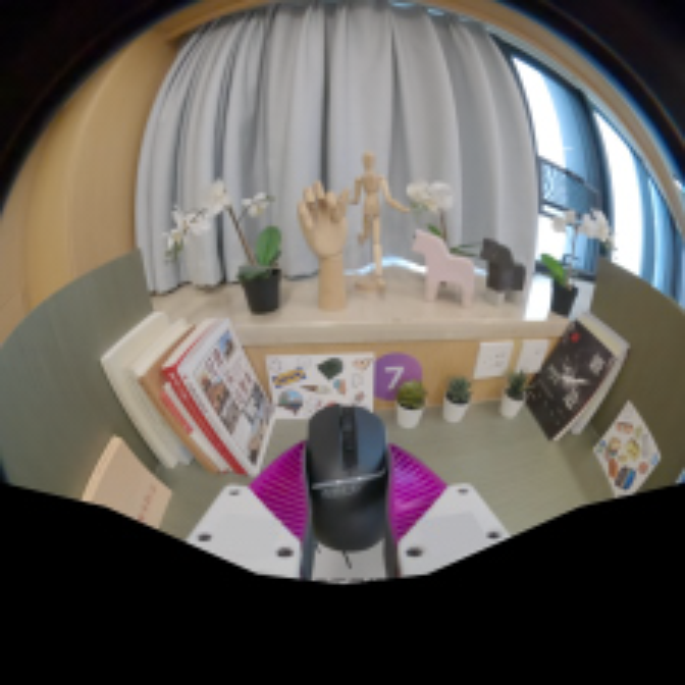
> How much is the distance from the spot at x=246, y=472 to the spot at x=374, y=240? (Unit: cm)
52.7 cm
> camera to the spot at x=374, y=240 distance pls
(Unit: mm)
544 mm
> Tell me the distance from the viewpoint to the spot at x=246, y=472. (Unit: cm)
41.3 cm
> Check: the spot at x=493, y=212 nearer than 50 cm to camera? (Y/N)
N
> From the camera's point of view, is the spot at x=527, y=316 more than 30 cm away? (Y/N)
Y
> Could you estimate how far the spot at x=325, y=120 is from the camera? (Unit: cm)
58.1 cm
